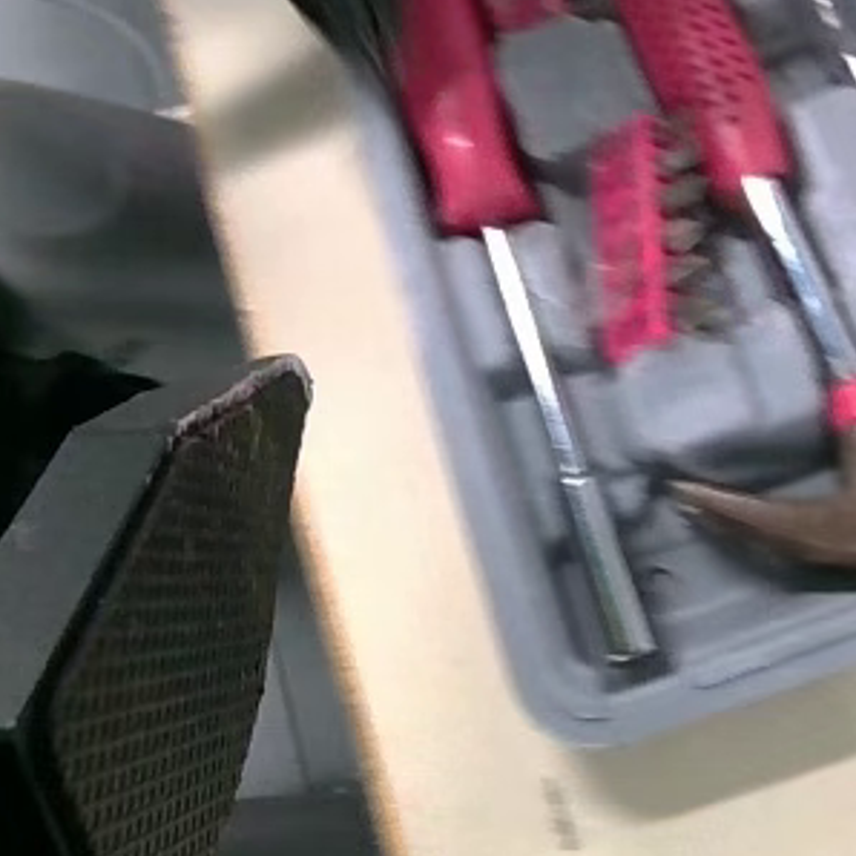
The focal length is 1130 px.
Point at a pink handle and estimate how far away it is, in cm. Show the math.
Location: (443, 53)
Edge pixels: (397, 79), (487, 51)
Apparent size = sqrt((487 - 397)**2 + (79 - 51)**2) = 94 px
Actual size ~ 2.0 cm
Depth = focal length * actual size / apparent size = 1130 * 2.0 / 94 = 24.0 cm
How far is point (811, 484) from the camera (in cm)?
20.0
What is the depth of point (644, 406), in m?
0.204
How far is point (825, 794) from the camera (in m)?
0.184
